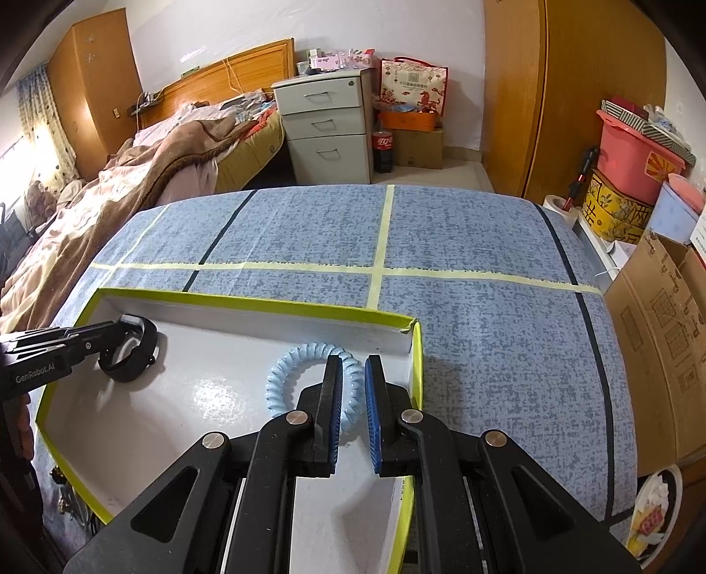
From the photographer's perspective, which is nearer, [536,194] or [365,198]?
[365,198]

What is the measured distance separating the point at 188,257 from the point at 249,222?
6.9 cm

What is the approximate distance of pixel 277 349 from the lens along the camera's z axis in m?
0.150

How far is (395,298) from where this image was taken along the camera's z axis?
170mm

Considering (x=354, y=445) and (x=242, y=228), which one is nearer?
(x=354, y=445)

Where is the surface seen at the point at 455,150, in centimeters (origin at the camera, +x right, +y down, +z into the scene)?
(62.7, -87.7, 138.1)

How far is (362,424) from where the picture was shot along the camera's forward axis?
0.120 meters

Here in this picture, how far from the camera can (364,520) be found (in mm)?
90

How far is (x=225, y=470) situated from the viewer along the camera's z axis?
5.4 cm

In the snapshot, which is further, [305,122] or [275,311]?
[305,122]

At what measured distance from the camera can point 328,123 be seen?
102.5 cm

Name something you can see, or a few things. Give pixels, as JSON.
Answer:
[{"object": "pale blue spiral bracelet", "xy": [283, 380]}]

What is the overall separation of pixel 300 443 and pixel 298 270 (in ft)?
0.465

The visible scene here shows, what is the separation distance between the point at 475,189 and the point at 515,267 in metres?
1.239

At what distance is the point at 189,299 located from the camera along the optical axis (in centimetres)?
15.0

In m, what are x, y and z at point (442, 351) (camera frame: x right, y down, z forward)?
(0.050, 0.030, 0.142)

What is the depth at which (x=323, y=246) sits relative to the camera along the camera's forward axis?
20.5 centimetres

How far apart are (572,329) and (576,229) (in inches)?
32.92
